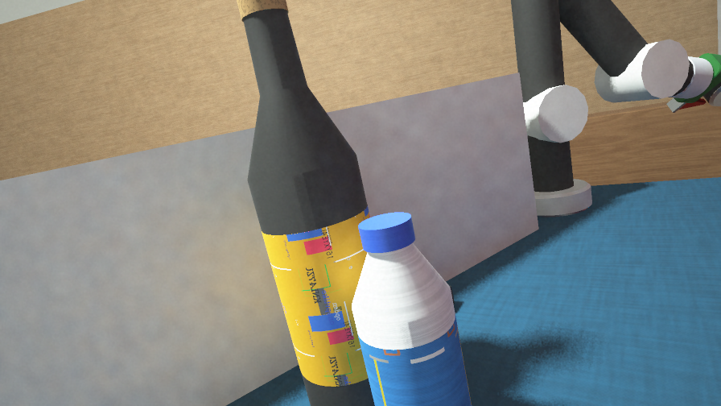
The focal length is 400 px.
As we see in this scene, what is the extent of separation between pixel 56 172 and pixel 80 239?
4.7cm

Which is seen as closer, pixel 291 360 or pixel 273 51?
pixel 273 51

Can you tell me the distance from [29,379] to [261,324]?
15.9 centimetres

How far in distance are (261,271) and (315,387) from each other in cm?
11.2

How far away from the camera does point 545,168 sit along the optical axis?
613 mm

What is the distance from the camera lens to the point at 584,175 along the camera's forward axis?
147.9 centimetres

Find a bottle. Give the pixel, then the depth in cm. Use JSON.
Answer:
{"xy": [406, 321], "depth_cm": 20.4}

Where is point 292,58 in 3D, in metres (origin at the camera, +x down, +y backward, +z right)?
(-0.091, -0.251, -0.043)

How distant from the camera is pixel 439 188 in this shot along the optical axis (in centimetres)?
46.2

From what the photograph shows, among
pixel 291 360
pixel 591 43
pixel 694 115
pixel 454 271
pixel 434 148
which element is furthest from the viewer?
pixel 694 115

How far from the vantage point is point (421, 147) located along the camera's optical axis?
443 mm

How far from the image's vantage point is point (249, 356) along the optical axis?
0.349m

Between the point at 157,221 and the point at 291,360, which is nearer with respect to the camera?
the point at 157,221

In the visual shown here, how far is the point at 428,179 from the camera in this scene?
0.452 metres

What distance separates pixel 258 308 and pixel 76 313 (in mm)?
131

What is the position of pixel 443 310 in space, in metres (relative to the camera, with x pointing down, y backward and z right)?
(0.057, -0.212, 0.044)

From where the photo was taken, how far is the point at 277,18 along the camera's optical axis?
9.62 inches

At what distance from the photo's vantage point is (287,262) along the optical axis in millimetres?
256
